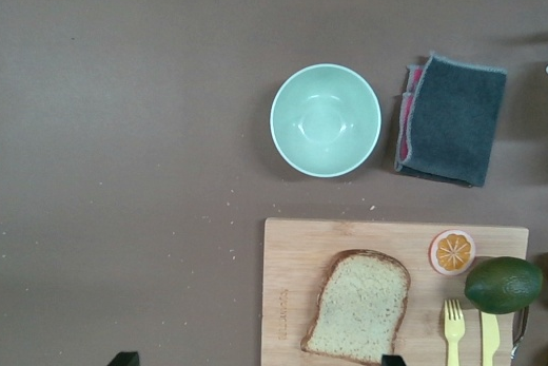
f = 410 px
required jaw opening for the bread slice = 11 cm.
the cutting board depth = 50 cm.
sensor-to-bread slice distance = 50 cm.
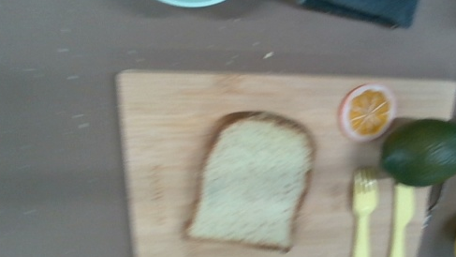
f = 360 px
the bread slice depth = 36 cm.
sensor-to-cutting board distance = 33 cm.
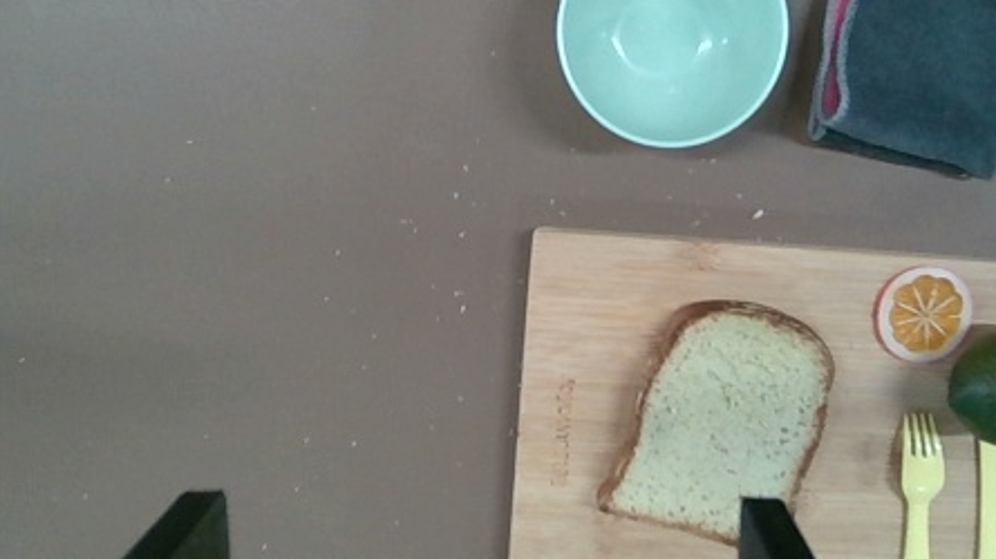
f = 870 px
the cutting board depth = 51 cm.
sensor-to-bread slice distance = 51 cm.
